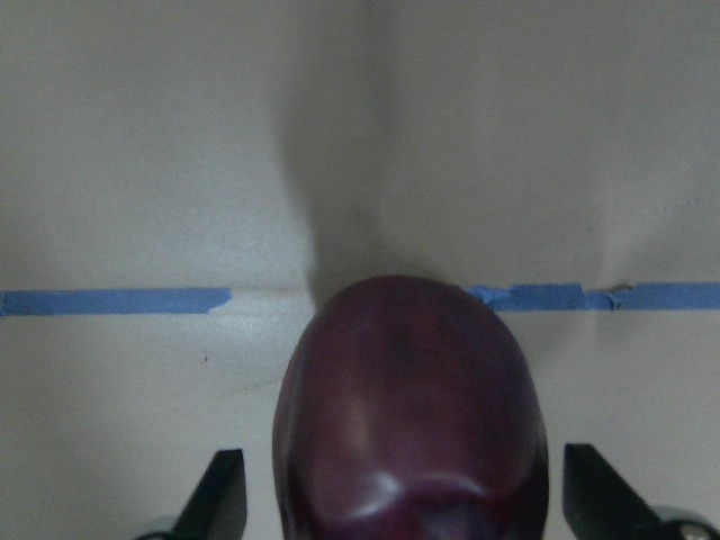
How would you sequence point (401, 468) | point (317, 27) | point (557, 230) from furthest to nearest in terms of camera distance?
point (557, 230) > point (317, 27) > point (401, 468)

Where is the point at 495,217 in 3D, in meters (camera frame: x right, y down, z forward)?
(0.038, -0.015, 0.150)

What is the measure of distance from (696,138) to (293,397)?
123 mm

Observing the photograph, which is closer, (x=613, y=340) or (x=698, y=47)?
(x=698, y=47)

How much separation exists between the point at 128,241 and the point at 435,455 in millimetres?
114

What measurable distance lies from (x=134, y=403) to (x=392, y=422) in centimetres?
12.8

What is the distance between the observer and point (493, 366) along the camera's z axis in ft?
0.410

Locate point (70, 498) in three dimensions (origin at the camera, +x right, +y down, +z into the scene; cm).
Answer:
(-12.8, 10.1, 22.9)

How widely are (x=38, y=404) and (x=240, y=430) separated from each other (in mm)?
79

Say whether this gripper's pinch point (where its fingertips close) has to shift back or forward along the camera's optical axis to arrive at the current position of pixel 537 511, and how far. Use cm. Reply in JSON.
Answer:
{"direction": "back", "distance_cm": 3.7}

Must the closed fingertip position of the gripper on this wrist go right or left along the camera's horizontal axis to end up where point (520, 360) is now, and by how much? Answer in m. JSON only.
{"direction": "right", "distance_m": 0.033}

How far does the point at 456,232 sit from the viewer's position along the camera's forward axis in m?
0.153

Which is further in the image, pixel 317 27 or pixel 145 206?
pixel 145 206

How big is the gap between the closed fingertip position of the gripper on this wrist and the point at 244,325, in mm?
66

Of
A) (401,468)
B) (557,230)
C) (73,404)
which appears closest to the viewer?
(401,468)

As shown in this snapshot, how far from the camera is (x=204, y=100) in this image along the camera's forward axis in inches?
5.51

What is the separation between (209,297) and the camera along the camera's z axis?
171mm

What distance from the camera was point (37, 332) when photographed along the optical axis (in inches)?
7.23

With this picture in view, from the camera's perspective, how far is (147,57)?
0.445 ft

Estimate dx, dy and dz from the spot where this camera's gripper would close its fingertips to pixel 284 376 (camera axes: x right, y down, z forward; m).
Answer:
(-0.039, -0.020, 0.025)

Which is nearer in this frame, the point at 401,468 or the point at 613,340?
the point at 401,468

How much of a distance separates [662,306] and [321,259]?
4.14 inches

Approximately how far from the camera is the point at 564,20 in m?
0.124

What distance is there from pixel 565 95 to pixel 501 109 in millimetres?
16

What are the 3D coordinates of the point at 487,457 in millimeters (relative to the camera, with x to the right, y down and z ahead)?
(26, 39, 108)

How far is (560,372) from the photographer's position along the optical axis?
0.175 meters

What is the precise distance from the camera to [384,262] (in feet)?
0.523
